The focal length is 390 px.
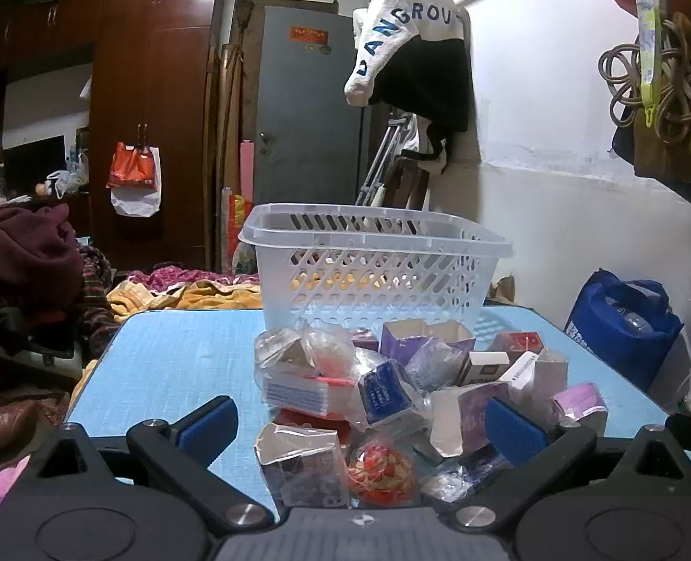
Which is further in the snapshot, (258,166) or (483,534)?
(258,166)

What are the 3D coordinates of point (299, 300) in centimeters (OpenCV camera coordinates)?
(-4.6, 2.0, 38.3)

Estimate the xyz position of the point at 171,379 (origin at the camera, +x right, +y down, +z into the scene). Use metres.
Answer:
(-0.165, 0.091, 0.332)

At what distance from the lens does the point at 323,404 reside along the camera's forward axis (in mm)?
236

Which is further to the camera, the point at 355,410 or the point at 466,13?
the point at 466,13

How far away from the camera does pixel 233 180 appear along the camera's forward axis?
2613 millimetres

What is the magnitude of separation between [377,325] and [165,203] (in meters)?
2.226

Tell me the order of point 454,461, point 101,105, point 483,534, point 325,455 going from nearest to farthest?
point 483,534, point 325,455, point 454,461, point 101,105

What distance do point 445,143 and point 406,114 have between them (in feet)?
1.430

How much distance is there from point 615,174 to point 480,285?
0.648 meters

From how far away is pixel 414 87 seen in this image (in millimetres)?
1235

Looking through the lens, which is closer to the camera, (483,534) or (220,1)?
(483,534)

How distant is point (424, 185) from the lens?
1.702m

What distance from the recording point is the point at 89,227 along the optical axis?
2144 millimetres

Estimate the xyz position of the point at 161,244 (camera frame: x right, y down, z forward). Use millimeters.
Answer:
(-1175, -244, 2288)

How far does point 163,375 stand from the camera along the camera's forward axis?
335mm

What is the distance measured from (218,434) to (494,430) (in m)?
0.096

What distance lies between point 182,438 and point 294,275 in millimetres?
276

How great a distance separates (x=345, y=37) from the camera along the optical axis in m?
2.442

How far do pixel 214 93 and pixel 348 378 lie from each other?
8.464 feet

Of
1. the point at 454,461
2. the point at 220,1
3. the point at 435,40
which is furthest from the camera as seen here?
the point at 220,1

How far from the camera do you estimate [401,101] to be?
4.165ft

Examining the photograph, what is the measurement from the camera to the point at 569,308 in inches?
35.98
